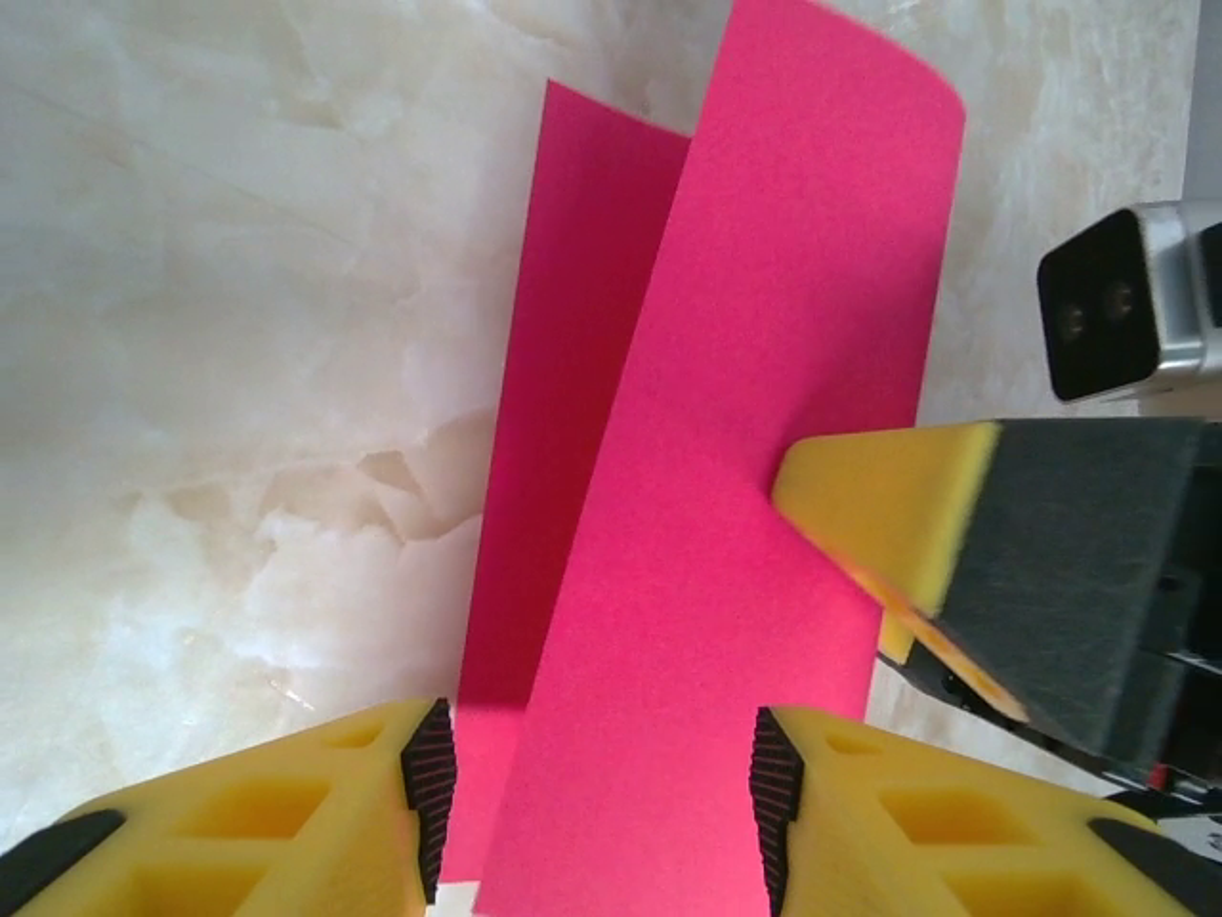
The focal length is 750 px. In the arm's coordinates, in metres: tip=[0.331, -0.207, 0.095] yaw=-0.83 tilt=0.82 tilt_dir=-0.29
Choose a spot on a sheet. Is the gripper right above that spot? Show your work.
Sheet: pixel (745, 480)
Where the gripper would land: (337, 612)
Gap right in the image ≈ 0.064 m
Gap up in the image ≈ 0.027 m
Image right, in the arm's axes = (cos(yaw), sin(yaw)) = (cos(-0.83), sin(-0.83)) = (0.675, -0.738)
Image up, in the arm's axes = (-sin(yaw), cos(yaw)) = (0.738, 0.675)
Move = gap right × image right + gap up × image up = 0.064 × (0.675, -0.738) + 0.027 × (0.738, 0.675) = (0.063, -0.029) m
Goal = tip + move = (0.331, -0.207) + (0.063, -0.029) = (0.394, -0.236) m
Length of the move = √(0.063² + (-0.029)²) = 0.069 m
Lined up (within 0.02 m)? 0.069 ≥ 0.02, so no
